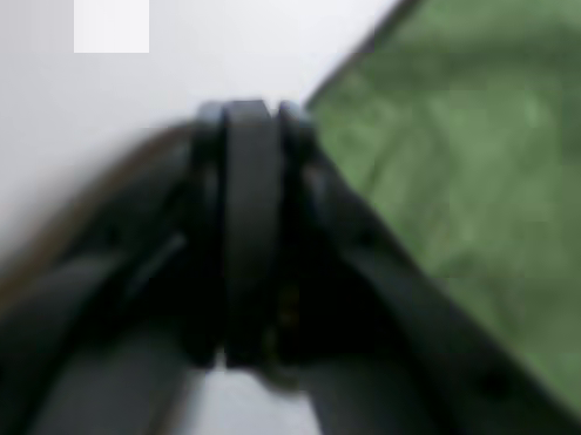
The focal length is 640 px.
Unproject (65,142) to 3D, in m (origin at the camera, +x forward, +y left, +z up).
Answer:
(0.103, 0.038, 0.013)

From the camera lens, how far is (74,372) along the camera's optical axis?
6.7 centimetres

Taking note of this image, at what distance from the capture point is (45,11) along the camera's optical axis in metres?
0.099

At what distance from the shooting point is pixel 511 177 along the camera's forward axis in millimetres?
140

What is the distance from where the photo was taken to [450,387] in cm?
6.6

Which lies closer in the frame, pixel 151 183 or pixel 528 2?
pixel 151 183

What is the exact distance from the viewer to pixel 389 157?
12.8cm

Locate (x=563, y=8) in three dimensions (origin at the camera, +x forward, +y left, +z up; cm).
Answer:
(13.7, -5.7, 4.4)

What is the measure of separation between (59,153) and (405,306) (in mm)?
62

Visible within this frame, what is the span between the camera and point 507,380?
68mm

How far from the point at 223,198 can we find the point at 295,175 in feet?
0.038

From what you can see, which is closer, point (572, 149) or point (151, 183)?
point (151, 183)

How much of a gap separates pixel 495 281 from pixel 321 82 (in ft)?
0.191

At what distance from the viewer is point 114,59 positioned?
0.104 m

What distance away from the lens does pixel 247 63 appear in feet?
0.370

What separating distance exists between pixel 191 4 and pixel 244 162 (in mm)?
31

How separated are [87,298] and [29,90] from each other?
1.73 inches

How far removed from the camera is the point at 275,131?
10.2cm

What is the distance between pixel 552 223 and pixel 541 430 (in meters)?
0.090

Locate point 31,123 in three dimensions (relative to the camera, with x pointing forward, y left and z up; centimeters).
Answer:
(10.0, 4.3, 1.5)
